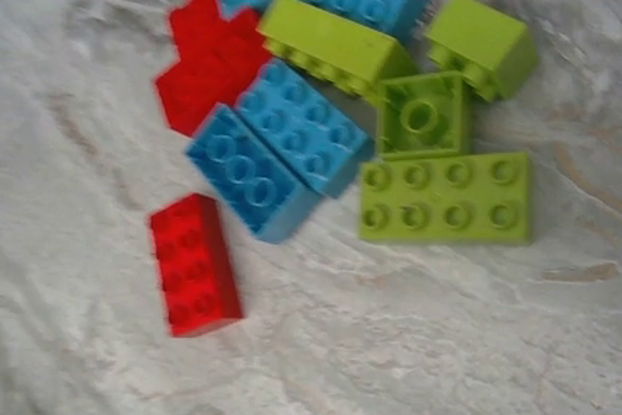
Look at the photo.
1. Is the red lego located at (195,273) positioned on the right or on the left of the lime green brick located at (462,198), as seen in the image?
Left
2. Does the lime green brick located at (462,198) need to move down or up in the image so that it reaches the red lego located at (195,273)?
Down
3. Quick check: is the lime green brick located at (462,198) less than 2 centimeters wide? (yes/no)
No
4. Is the red lego located at (195,273) narrower than a width of 4.7 centimeters? (yes/no)
Yes
